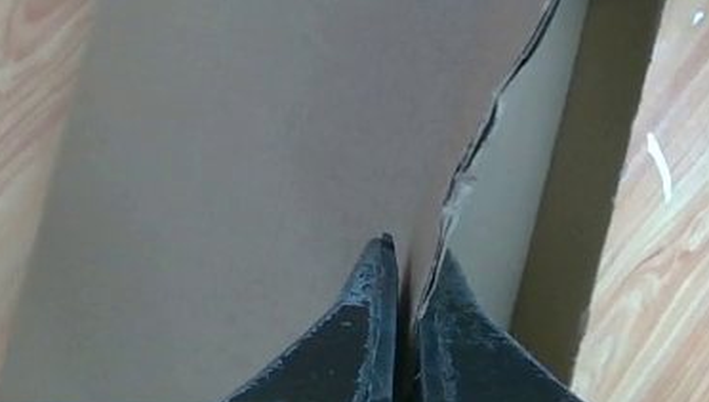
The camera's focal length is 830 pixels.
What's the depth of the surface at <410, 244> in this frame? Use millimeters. 145
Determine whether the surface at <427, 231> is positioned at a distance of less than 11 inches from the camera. Yes
